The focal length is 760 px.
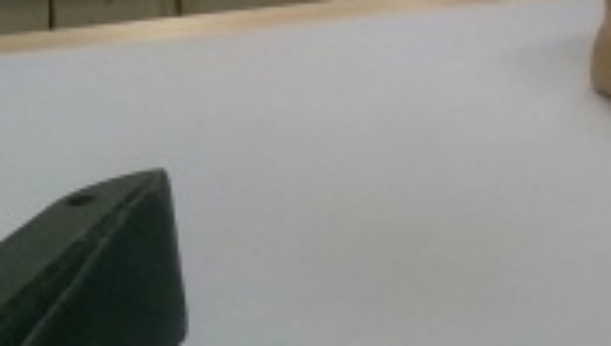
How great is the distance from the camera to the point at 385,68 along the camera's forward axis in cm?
40.6

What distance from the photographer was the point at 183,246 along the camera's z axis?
27.3 cm

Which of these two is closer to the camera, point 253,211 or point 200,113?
point 253,211

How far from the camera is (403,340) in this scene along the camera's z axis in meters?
0.225

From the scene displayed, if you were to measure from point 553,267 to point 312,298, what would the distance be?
0.271 feet

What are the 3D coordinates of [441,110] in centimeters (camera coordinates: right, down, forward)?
(6.6, -3.0, 36.0)

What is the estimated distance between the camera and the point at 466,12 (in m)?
0.487

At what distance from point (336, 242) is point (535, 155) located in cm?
10.7

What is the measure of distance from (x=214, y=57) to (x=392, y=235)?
186 mm

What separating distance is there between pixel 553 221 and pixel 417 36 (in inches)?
7.92

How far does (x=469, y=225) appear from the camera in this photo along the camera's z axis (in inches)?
10.87

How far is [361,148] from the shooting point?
0.330m

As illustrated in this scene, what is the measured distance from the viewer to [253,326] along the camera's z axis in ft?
0.772

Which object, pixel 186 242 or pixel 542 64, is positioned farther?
pixel 542 64

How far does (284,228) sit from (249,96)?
0.113m

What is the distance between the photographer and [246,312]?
0.790 ft

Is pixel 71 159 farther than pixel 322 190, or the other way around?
pixel 71 159

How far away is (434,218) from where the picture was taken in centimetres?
28.0

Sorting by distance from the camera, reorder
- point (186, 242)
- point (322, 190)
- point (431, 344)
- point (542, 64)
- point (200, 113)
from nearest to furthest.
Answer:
point (431, 344), point (186, 242), point (322, 190), point (200, 113), point (542, 64)

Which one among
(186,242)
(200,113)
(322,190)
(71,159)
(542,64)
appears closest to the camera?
(186,242)

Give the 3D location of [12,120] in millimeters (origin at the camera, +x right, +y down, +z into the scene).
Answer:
(-124, -23, 358)

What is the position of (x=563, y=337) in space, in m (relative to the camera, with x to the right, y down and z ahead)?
(0.078, 0.050, 0.222)

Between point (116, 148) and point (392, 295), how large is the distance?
0.146 meters
